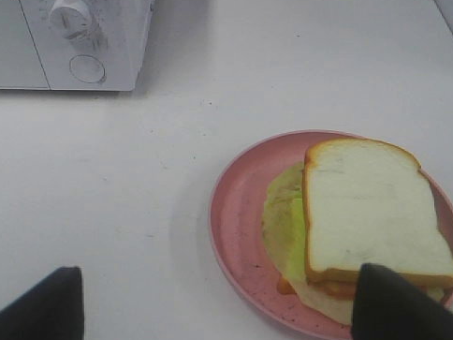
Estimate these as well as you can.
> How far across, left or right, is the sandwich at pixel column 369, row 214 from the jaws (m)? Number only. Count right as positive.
0.124
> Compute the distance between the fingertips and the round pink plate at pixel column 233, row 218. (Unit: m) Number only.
0.302
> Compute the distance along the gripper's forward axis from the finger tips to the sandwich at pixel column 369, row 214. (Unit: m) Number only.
0.231
